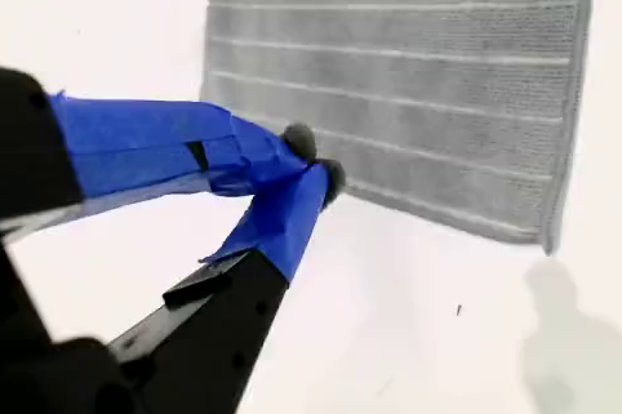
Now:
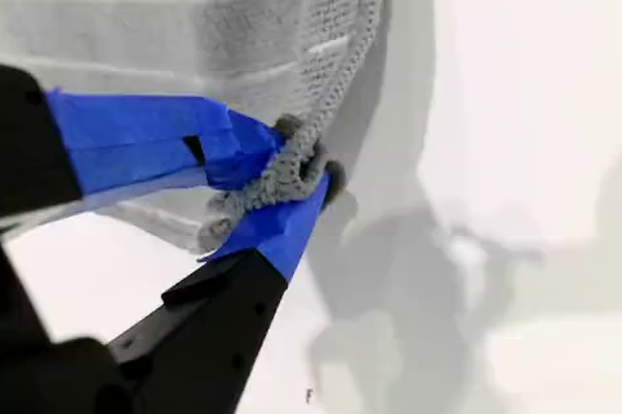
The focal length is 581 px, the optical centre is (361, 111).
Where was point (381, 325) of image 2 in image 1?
[548, 303]
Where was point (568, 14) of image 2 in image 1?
out of view
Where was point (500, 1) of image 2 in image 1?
out of view
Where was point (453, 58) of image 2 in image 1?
out of view
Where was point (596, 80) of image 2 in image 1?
out of view
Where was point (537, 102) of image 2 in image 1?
out of view
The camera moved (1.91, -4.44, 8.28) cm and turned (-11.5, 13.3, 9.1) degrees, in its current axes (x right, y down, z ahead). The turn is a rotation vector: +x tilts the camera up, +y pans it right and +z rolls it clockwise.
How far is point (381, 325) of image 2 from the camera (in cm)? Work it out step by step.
In image 1: (548, 303)
Lens distortion: small
With the camera's turn undone = (548, 303) rotated by (11.5, -13.3, -9.1) degrees = (419, 156)
Shift in y = 156 - 325 = -169 px
Pixels from centre = 156 - 111 = 45 px
Depth = (focal length × move down - pixels from centre × move ahead) / shift = (581 × (-4.44) - 45 × 8.28) / (-169) = (-2579.64 - 372.6) / (-169) = -2952.24 / (-169) = 17.5 cm
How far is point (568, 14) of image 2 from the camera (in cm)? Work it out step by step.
In image 1: out of view, so can't triangulate
Depth ≈ 14.1 cm
